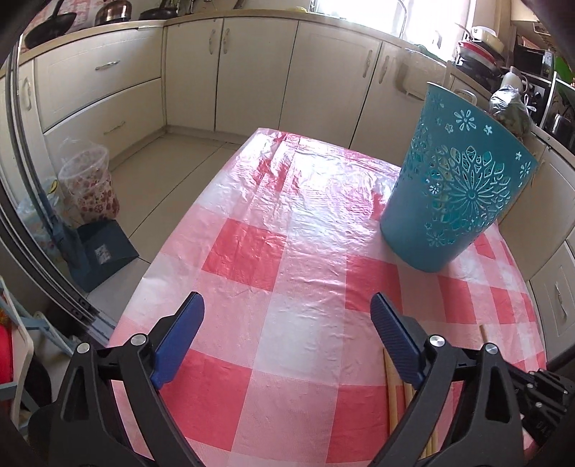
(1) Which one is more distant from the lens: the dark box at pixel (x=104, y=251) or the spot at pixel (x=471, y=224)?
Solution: dark box at pixel (x=104, y=251)
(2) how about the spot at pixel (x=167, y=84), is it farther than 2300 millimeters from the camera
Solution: No.
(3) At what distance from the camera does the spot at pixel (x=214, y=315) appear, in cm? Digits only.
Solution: 13.2
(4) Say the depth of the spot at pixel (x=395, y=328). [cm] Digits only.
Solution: 8.4
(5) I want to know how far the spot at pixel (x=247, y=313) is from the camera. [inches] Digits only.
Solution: 5.5
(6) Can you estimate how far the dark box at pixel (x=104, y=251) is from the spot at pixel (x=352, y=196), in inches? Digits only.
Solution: 30.6
